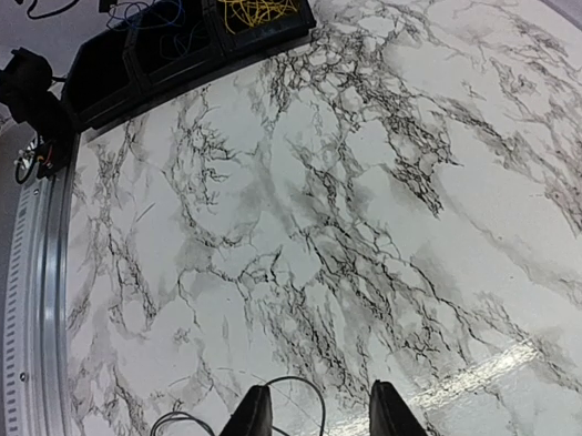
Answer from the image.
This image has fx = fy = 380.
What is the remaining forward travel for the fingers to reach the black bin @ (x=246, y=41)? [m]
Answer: 0.431
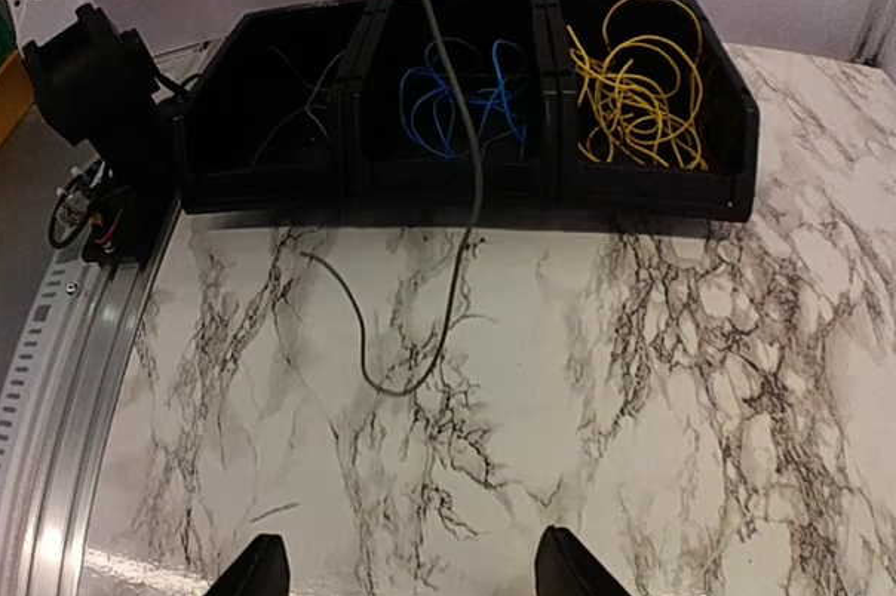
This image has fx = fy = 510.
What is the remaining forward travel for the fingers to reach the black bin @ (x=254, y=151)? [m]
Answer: 0.333
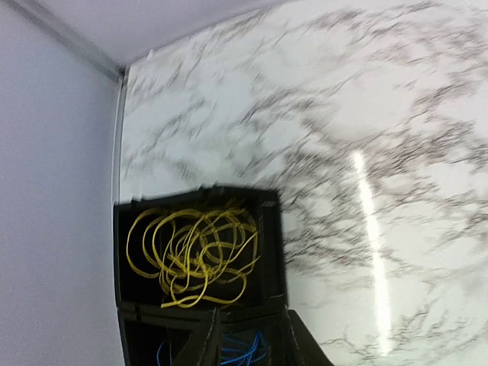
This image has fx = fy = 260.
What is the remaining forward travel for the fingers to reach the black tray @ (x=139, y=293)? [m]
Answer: 0.124
